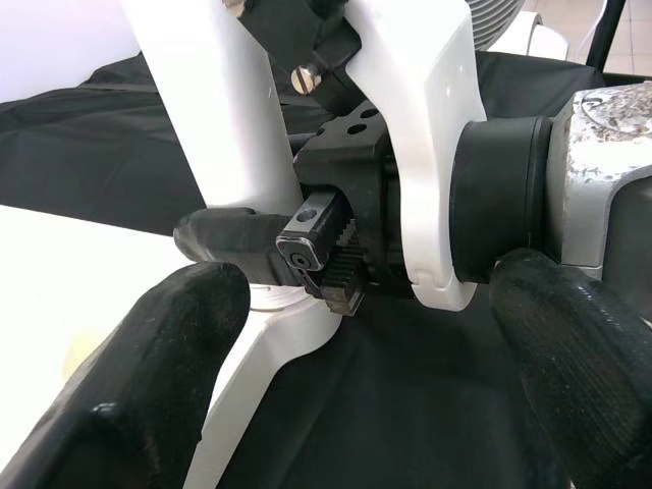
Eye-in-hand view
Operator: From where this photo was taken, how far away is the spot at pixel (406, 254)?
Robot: 0.105 m
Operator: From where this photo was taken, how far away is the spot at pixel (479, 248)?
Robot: 0.100 m
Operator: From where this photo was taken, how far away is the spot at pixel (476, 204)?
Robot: 0.097 m
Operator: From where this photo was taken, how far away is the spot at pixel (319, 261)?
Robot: 0.101 m
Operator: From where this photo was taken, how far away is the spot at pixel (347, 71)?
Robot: 0.081 m
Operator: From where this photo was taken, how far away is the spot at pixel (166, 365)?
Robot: 0.062 m
